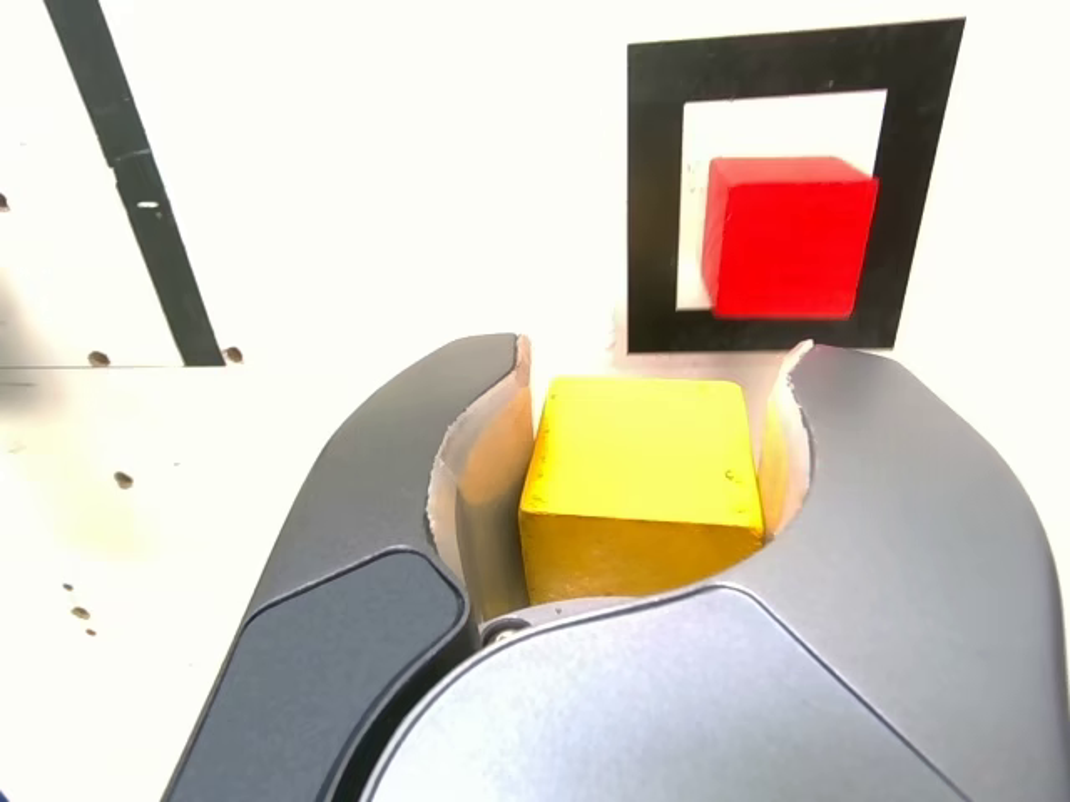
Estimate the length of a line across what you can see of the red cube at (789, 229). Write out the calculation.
Physical span ≈ 4.8 cm
Opposite edges: (789, 159), (789, 318)
Apparent span = 318 - 159 = 159 px
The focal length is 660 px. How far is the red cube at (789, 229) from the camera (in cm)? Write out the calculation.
Depth = focal length × physical span / apparent span = 660 × 4.8 / 159 = 19.9 cm
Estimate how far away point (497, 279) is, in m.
0.244
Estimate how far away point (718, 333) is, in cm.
24.5
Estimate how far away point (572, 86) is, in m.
0.209
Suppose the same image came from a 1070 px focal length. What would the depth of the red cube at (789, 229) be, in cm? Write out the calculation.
Depth = focal length × physical span / apparent span = 1070 × 4.8 / 159 = 32.3 cm
